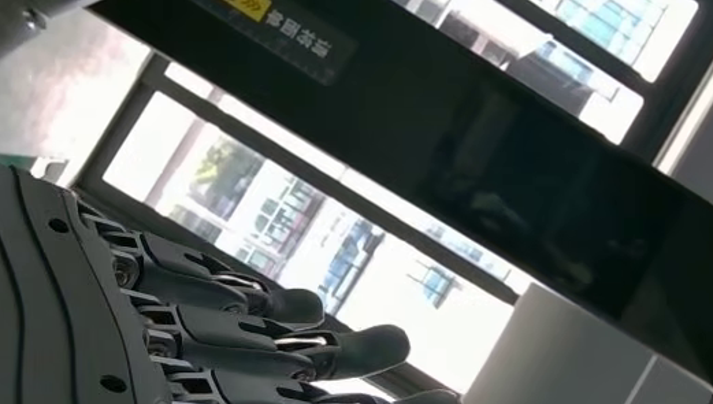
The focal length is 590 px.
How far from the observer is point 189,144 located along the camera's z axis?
2.51 metres

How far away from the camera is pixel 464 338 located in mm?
2553

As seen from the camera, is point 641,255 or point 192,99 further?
point 192,99

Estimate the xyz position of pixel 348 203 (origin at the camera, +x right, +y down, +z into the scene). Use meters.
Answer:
(-0.033, 0.006, 2.524)

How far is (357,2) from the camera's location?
501 millimetres

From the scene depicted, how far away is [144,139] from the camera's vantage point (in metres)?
2.46

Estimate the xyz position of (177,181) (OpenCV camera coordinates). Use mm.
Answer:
(-751, -86, 2499)

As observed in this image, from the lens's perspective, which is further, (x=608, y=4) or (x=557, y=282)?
(x=608, y=4)

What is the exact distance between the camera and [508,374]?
2399 millimetres

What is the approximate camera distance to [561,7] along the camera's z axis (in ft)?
9.33

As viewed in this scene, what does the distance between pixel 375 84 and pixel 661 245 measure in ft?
0.94

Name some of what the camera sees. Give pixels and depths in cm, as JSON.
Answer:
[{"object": "pillar", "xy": [559, 171], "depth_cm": 50.7}]

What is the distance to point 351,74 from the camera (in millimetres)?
503

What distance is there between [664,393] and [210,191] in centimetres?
206.3

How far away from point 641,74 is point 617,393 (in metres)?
1.51

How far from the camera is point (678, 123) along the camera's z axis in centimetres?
278.5

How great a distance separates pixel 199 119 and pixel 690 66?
2312 mm
